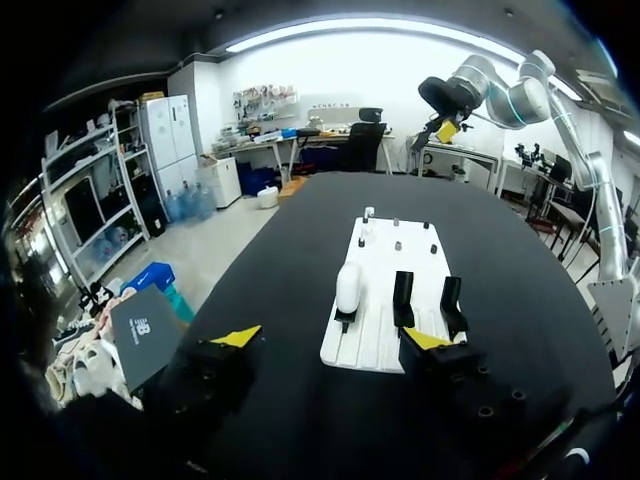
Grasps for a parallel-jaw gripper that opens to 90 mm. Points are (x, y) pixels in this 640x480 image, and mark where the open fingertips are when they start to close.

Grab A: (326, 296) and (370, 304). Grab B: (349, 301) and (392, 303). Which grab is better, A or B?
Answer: A

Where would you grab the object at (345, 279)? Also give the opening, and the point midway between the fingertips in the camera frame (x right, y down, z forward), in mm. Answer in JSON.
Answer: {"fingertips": [[327, 296], [369, 300]], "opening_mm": 44, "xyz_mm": [14, 49, 215]}

